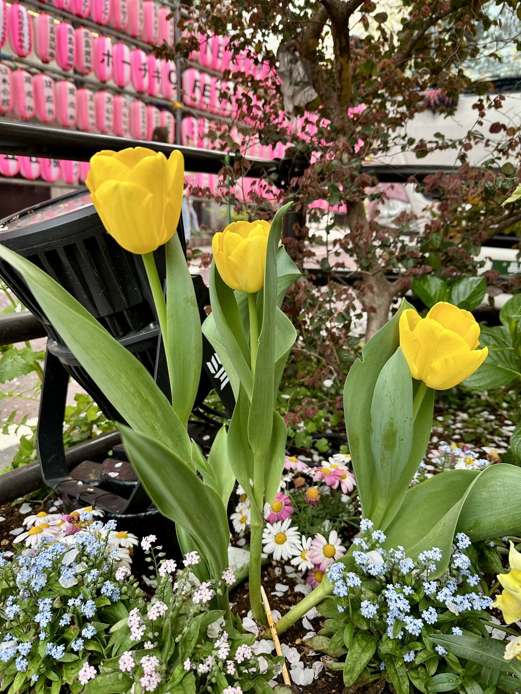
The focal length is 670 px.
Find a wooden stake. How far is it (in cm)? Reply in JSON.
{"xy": [275, 636], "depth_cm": 56.5}
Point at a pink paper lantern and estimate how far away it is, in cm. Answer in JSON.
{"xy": [44, 98], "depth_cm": 296.7}
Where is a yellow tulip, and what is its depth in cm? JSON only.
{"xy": [136, 195], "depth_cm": 41.1}
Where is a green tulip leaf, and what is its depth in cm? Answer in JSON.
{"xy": [267, 346], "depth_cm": 47.2}
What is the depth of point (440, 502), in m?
0.53
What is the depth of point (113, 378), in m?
0.44
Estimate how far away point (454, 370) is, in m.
0.47
